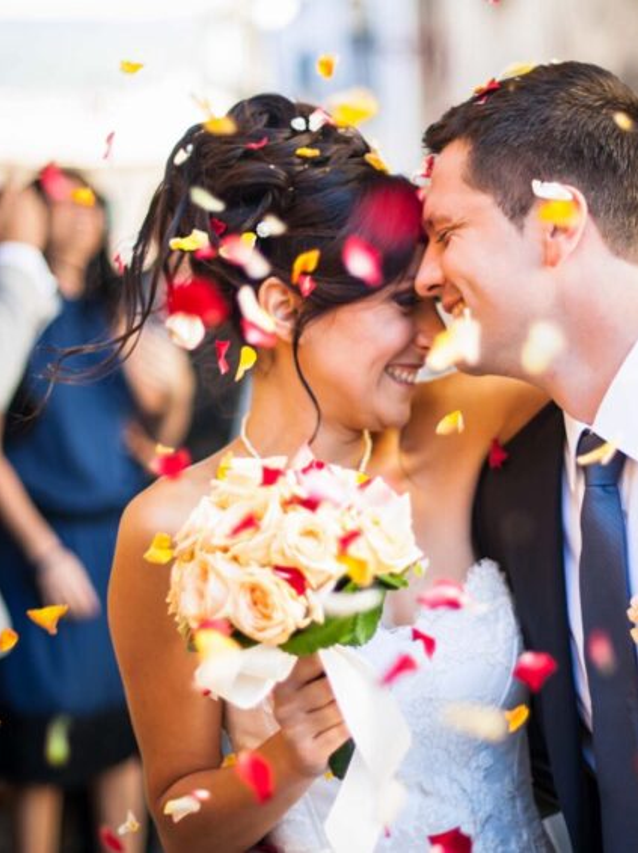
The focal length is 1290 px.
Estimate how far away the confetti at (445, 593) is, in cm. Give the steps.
Endpoints: (417, 598), (466, 598)
True span ≈ 8.7 cm
Span in the image = 466 - 417 = 49 px
Depth = focal length · true span / span in the image = 1290 · 8.7 / 49 = 229.0 cm
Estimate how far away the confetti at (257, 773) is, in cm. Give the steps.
Endpoints: (240, 752), (272, 795)
True span ≈ 8.5 cm
Span in the image = √((272 - 240)² + (795 - 752)²) = 54 px
Depth = focal length · true span / span in the image = 1290 · 8.5 / 54 = 203.1 cm
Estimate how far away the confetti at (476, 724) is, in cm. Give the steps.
Endpoints: (442, 717), (508, 726)
True span ≈ 12.7 cm
Span in the image = √((508 - 442)² + (726 - 717)²) = 67 px
Depth = focal length · true span / span in the image = 1290 · 12.7 / 67 = 244.5 cm
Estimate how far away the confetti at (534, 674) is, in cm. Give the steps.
Endpoints: (547, 653), (521, 684)
True span ≈ 7.3 cm
Span in the image = √((547 - 521)² + (684 - 653)²) = 40 px
Depth = focal length · true span / span in the image = 1290 · 7.3 / 40 = 235.4 cm
